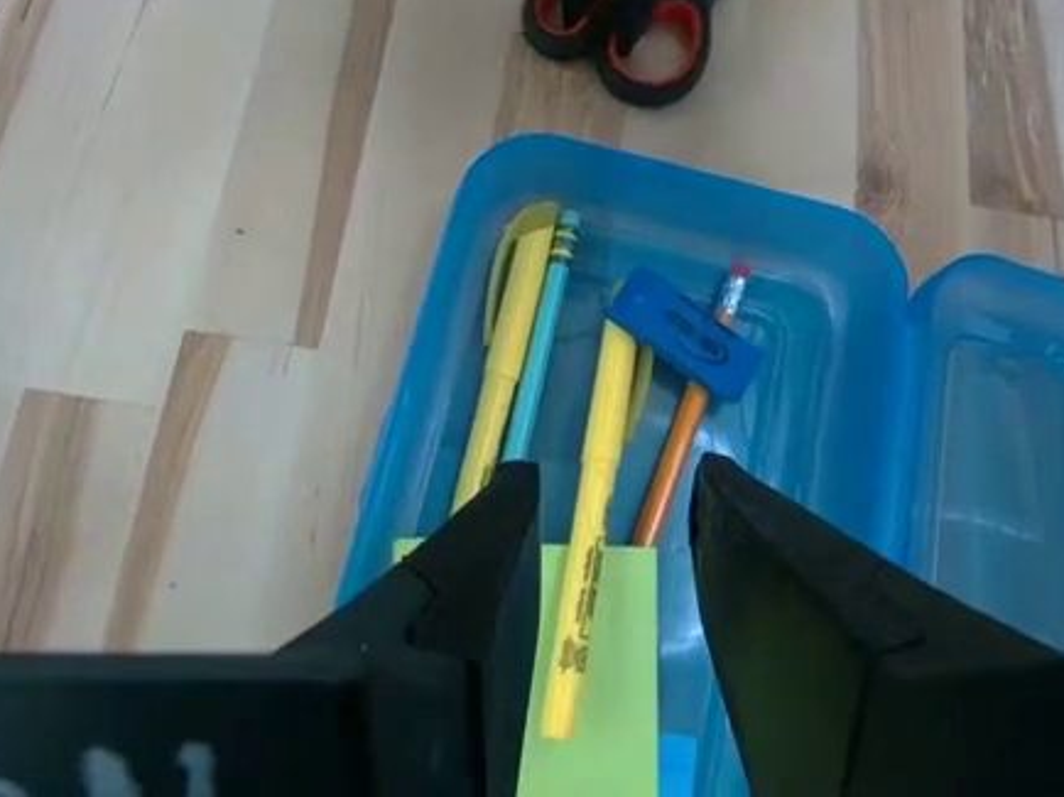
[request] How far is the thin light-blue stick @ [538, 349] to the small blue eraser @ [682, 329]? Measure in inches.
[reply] 1.8 inches.
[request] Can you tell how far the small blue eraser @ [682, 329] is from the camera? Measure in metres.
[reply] 0.252 metres.
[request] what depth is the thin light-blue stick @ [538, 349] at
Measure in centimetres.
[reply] 25.6 centimetres.
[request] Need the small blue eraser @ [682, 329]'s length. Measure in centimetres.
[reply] 5.0 centimetres.
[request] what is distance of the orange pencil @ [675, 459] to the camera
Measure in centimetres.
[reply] 25.2 centimetres.
